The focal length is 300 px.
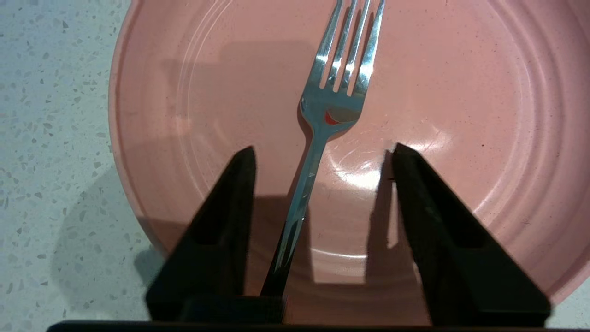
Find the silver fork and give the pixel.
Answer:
[339,91]

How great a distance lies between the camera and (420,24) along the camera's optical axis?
0.148 metres

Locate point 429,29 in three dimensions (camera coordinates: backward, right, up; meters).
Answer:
(-0.148, 0.068, 0.069)

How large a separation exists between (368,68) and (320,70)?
0.074ft

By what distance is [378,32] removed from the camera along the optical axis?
0.146m

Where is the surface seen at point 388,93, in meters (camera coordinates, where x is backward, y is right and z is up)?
(-0.147, 0.047, 0.037)

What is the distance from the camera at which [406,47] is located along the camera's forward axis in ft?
0.485

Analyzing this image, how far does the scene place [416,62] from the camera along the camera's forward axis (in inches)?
5.75

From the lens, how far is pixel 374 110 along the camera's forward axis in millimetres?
146

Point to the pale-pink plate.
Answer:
[460,91]

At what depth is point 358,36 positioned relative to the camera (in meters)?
0.145

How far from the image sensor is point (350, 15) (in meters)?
0.148

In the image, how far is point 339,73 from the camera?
0.143 m
